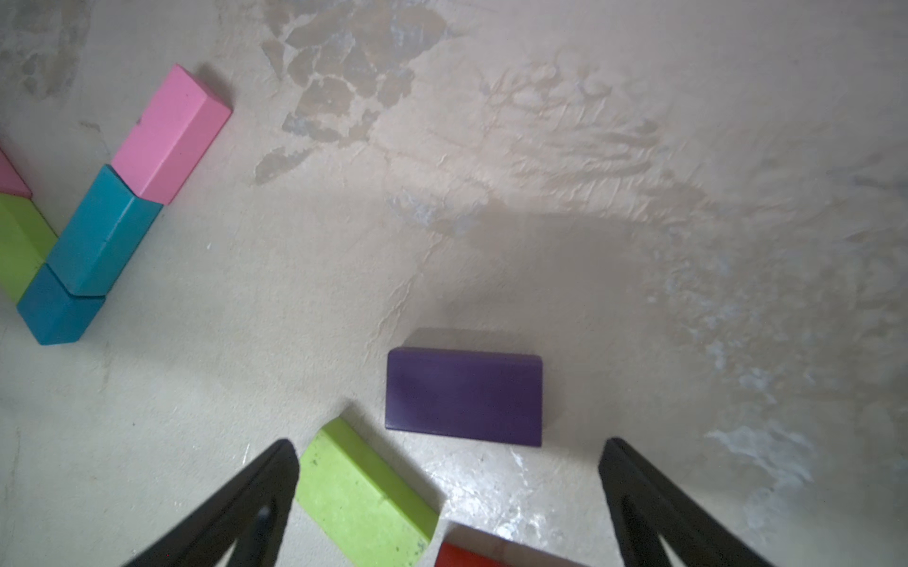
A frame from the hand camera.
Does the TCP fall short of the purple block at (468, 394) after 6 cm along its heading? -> No
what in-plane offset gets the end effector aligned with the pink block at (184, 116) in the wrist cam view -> Relative to where the gripper currently aims, the pink block at (184, 116) lies 13.3 cm to the left and 8.5 cm up.
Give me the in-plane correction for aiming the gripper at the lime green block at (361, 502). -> Along its own axes, the gripper should go toward the lime green block at (361, 502) by 3.6 cm to the left and 4.4 cm down.
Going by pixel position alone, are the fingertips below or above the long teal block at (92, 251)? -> In the image, the fingertips are below the long teal block at (92, 251).
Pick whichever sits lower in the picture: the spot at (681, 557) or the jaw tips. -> The spot at (681, 557) is lower in the picture.
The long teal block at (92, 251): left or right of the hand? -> Relative to the end effector, the long teal block at (92, 251) falls on the left.
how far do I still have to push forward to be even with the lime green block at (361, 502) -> The forward offset of the lime green block at (361, 502) from the gripper's fingertips along the tool axis is 1.4 cm.
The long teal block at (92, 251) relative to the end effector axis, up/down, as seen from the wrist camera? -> To bring the jaws onto the long teal block at (92, 251) vertically in the wrist view, the gripper should travel 2.7 cm up.
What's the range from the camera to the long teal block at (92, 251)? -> Seen from the camera, the long teal block at (92, 251) lies at a depth of 16.6 cm.
